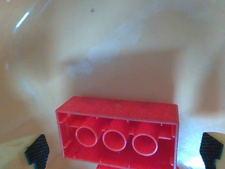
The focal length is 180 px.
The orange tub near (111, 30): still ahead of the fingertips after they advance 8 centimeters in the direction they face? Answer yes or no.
no
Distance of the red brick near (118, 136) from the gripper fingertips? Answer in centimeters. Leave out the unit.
0.8
